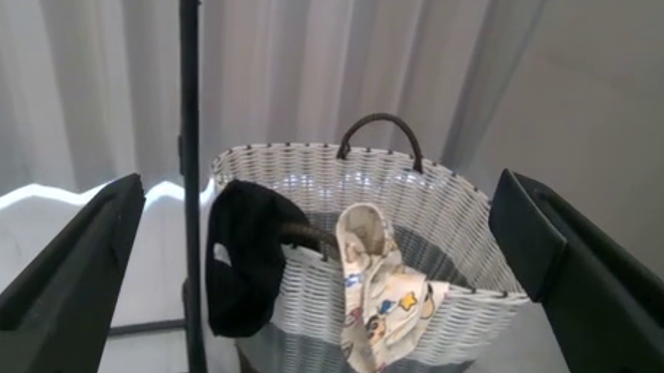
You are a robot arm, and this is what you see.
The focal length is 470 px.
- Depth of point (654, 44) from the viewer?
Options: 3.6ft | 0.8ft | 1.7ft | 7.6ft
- 3.6ft
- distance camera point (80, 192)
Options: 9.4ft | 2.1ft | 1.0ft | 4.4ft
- 4.4ft
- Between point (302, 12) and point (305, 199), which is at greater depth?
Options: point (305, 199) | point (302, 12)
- point (302, 12)
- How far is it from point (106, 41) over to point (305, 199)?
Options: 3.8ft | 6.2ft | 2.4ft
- 2.4ft
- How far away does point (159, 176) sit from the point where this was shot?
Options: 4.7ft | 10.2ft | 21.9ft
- 4.7ft
